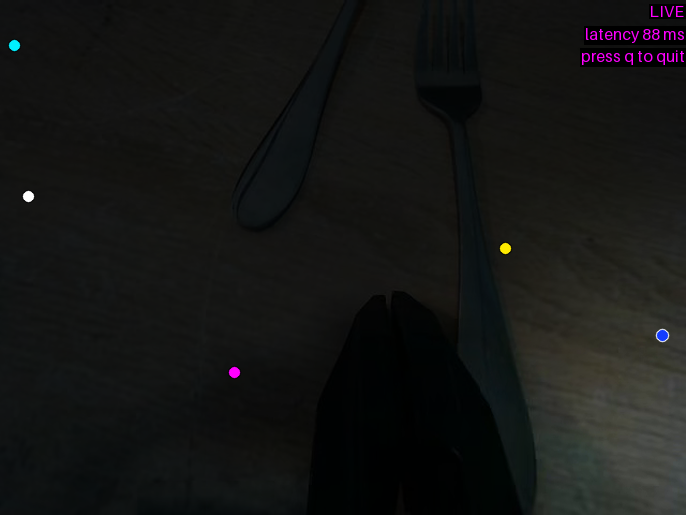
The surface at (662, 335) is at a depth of eleven centimetres.
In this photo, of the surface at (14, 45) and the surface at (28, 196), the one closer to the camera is the surface at (28, 196).
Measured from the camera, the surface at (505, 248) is twelve centimetres away.
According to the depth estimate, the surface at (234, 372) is ten centimetres from the camera.
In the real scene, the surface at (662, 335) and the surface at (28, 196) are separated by seventeen centimetres, point to point.
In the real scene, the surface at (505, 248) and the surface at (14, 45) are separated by seventeen centimetres, point to point.
